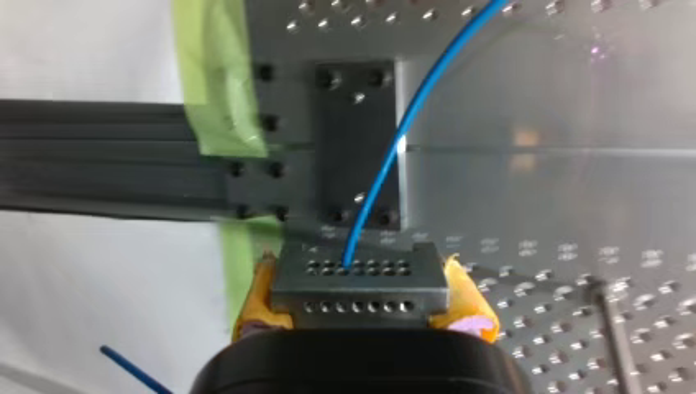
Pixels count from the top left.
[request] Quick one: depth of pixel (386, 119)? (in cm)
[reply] Roughly 28cm from the viewpoint.
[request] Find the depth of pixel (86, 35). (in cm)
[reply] That's 34cm.
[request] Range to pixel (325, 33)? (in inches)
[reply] About 11in from the camera.
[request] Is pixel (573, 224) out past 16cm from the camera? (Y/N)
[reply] Y
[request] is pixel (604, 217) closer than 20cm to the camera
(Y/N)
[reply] N
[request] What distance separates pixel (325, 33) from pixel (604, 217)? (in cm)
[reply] Around 18cm.
